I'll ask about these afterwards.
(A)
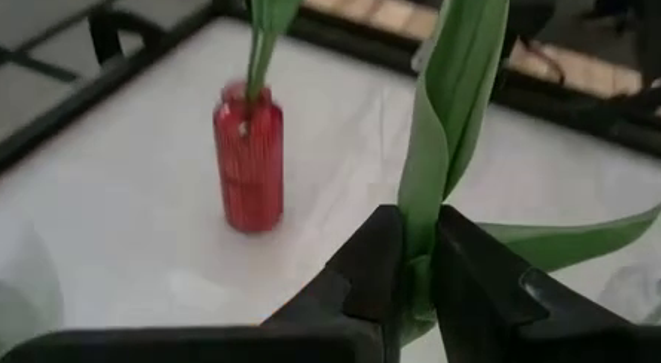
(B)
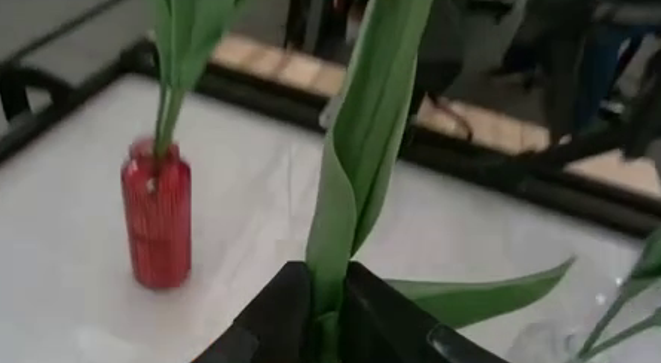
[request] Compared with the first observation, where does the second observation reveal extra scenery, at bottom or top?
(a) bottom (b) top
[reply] b
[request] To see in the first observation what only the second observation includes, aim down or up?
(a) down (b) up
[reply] b
